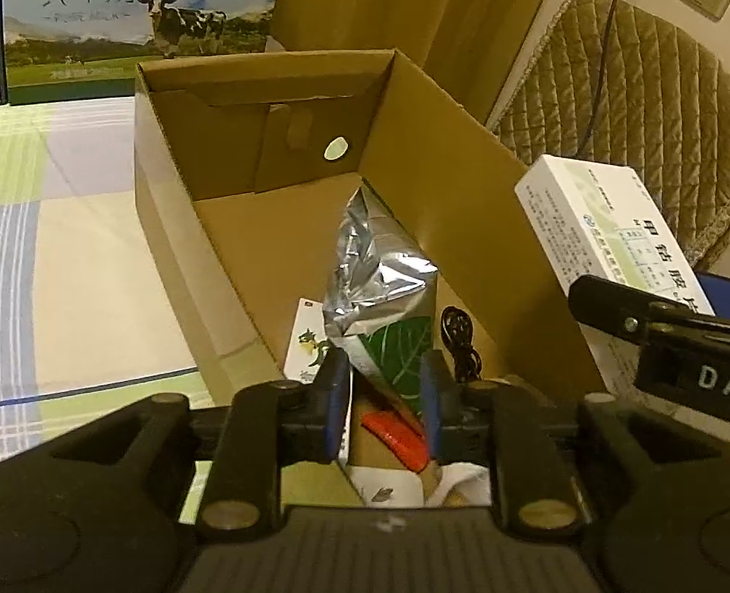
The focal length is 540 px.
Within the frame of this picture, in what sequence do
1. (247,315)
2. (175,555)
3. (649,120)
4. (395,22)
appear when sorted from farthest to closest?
(395,22) → (649,120) → (247,315) → (175,555)

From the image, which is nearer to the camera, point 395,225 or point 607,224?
point 607,224

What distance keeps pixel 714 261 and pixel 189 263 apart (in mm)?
699

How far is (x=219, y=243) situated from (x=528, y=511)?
36.6 centimetres

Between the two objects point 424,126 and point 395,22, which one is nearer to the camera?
point 424,126

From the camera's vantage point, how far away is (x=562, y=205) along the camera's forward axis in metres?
0.21

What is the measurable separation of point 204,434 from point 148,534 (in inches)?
1.51

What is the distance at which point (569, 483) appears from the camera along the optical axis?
0.07 meters

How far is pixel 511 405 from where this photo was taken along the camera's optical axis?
0.10m

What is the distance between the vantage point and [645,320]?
15.9 cm

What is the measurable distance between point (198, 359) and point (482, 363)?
20.2cm

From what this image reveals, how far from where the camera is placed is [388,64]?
40.6cm

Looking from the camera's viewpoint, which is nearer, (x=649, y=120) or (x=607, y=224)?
(x=607, y=224)

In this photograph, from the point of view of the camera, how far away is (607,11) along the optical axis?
2.126ft

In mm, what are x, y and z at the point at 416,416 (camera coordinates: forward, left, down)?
(307, -29, 70)

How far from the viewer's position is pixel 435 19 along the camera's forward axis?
74.1cm

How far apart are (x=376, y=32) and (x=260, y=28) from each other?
287 millimetres

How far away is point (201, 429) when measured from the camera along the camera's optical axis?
0.10 metres

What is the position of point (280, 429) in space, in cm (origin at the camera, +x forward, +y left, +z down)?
(9.2, 1.5, 2.3)

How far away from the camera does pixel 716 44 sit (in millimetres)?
562

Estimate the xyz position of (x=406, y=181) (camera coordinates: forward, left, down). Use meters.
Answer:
(0.443, -0.035, -0.095)

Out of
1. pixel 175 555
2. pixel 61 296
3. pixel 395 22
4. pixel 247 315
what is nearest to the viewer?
pixel 175 555

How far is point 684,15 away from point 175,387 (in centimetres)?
77.2
